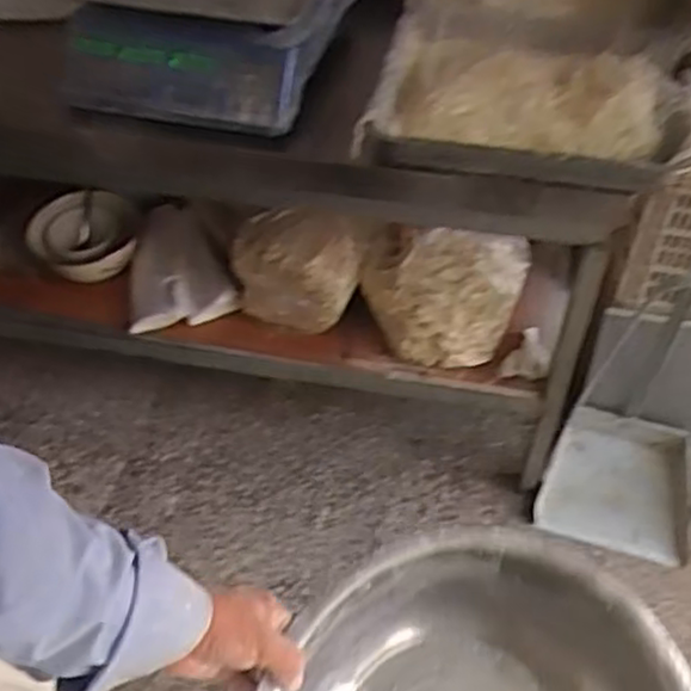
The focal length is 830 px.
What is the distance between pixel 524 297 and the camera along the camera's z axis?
1.403 meters

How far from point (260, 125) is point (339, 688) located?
2.108ft

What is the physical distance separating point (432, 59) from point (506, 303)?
46.6 centimetres

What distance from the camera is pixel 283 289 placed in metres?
1.364

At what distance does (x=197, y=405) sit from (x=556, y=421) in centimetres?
70.7

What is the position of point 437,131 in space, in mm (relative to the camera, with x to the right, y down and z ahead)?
(107, -250, 981)

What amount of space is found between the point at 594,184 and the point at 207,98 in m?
0.470

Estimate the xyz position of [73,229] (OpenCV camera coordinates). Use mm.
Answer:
(-482, -205, 1476)

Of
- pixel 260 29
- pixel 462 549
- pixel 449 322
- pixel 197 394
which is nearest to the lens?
pixel 462 549

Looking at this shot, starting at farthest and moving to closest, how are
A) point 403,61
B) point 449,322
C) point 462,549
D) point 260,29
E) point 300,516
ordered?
point 300,516 > point 449,322 > point 403,61 > point 260,29 > point 462,549

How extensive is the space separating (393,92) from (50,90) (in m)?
0.416

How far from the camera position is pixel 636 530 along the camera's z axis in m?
1.631

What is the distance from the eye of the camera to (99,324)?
4.602ft

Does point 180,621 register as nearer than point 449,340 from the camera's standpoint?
Yes

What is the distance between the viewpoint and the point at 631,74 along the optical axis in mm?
1015

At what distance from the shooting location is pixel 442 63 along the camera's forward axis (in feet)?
3.364

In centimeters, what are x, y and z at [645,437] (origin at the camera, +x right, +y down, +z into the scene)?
(58.9, 18.1, 164.5)

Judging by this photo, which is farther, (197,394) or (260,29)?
(197,394)

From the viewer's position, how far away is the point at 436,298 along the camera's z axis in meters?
1.278

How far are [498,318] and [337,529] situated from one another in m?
0.491

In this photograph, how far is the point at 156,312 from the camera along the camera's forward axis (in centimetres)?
136.8

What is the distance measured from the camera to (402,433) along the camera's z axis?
167.7 centimetres

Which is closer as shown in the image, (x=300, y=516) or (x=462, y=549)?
(x=462, y=549)
